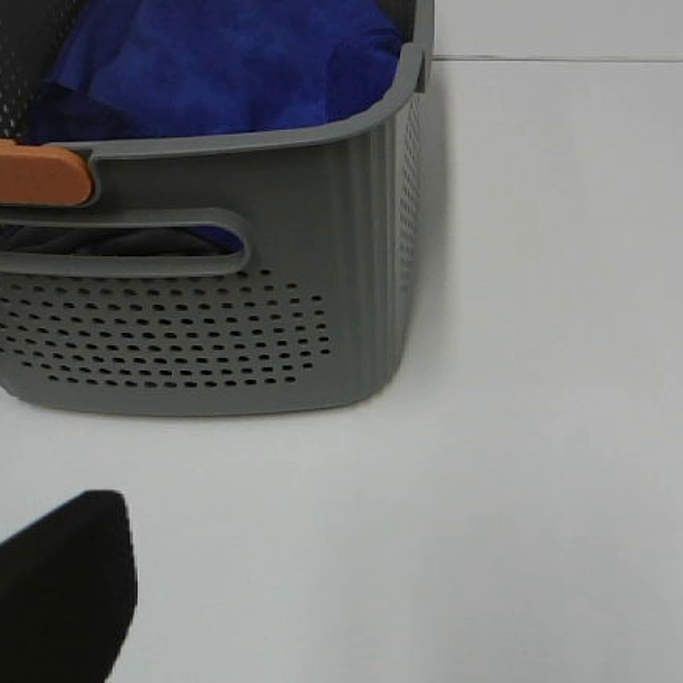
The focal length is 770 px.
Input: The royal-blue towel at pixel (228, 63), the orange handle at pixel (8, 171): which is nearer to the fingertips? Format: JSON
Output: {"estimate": "orange handle"}
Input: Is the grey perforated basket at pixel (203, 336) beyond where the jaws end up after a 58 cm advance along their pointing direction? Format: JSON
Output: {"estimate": false}
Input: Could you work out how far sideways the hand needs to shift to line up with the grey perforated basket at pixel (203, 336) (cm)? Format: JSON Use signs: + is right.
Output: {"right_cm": -10.7}
